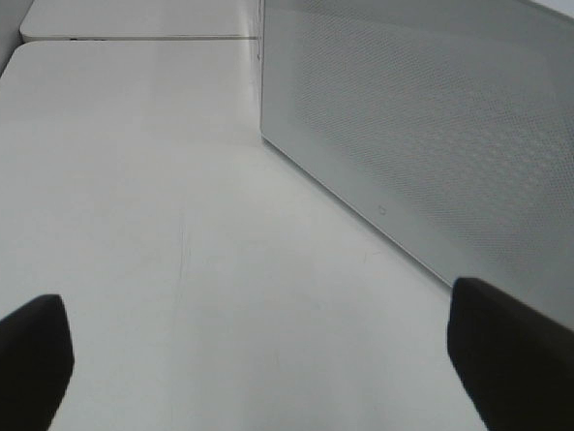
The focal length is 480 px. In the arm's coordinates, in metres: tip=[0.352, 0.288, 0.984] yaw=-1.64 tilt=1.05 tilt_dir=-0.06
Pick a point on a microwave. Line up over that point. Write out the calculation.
Microwave: at (424, 104)
Going straight down, the gripper lands: below the picture
Error right in the picture ≈ 0.121 m
Error up in the picture ≈ 0.228 m
Picture right, in the arm's axes = (cos(yaw), sin(yaw)) = (cos(-1.64), sin(-1.64)) = (-0.069, -0.998)
Picture up, in the arm's axes = (-sin(yaw), cos(yaw)) = (0.998, -0.069)
Move = error right · picture right + error up · picture up = 0.121 · (-0.069, -0.998) + 0.228 · (0.998, -0.069) = (0.219, -0.136) m
Target = tip + move = (0.352, 0.288) + (0.219, -0.136) = (0.571, 0.152) m
Distance to move = √(0.219² + (-0.136)²) = 0.258 m
Lined up before moving (within 0.02 m)? 0.258 ≥ 0.02, so no
